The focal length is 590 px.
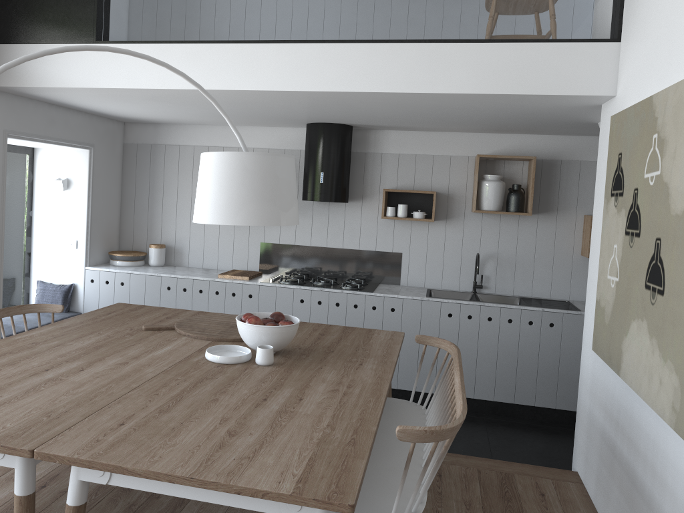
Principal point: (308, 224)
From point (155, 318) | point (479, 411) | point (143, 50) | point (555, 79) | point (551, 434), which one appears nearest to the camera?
point (555, 79)

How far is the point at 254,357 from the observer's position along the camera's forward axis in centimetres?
277

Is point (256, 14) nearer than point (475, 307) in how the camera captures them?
Yes

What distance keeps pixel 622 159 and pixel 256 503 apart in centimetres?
227

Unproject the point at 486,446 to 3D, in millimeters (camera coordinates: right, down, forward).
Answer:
(1239, 1531, 4076)

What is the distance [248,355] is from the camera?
2707mm

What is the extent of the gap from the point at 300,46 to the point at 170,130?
262 centimetres

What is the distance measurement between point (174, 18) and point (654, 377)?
3.30m

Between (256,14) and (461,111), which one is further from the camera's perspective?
(461,111)

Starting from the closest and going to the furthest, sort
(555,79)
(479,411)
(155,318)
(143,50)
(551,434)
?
(555,79) < (155,318) < (143,50) < (551,434) < (479,411)

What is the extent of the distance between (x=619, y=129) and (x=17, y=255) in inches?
195

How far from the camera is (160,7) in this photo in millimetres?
3836

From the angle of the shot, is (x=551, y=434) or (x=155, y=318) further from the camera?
(x=551, y=434)

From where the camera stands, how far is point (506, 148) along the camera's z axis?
513 cm

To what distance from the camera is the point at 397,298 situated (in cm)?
481

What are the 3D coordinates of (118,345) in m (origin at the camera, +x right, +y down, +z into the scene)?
(-0.91, 0.58, 2.85)

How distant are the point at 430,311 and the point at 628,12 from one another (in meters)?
2.56

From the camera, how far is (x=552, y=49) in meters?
3.25

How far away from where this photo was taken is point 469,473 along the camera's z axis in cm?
335

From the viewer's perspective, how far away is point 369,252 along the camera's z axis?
5417mm

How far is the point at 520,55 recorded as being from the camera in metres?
3.29

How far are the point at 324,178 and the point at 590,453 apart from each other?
2849mm

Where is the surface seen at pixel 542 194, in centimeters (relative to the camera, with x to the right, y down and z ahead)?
(201, -26, 507)
